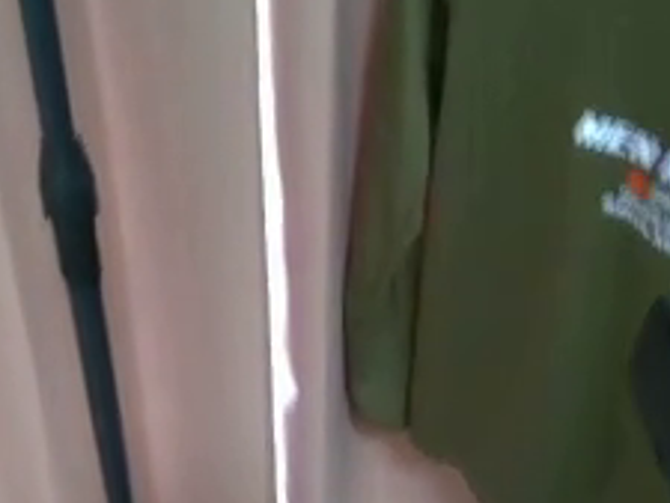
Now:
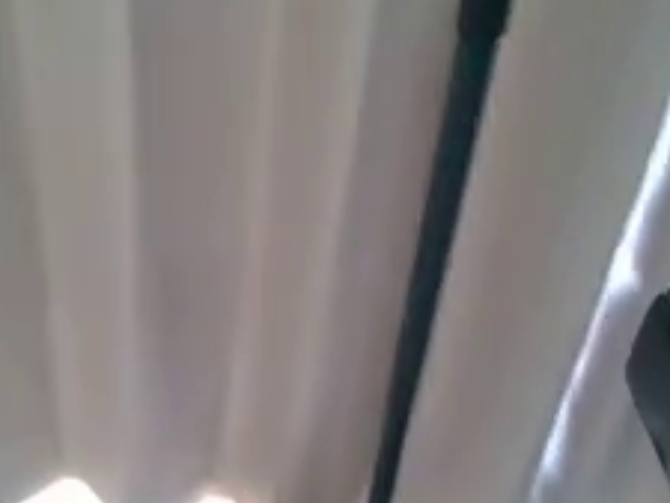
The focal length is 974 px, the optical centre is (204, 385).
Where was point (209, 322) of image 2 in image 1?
out of view
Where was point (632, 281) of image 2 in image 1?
[294, 391]
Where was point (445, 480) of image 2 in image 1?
out of view
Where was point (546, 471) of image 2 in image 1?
out of view
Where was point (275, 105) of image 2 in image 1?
out of view
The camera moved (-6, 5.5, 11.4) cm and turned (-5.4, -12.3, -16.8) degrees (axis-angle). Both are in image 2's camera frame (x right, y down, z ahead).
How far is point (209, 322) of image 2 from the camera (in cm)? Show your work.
In image 1: out of view, so can't triangulate
Depth by eye ≈ 97.8 cm
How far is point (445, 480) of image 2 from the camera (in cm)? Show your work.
In image 1: out of view, so can't triangulate
Depth by eye ≈ 104.8 cm
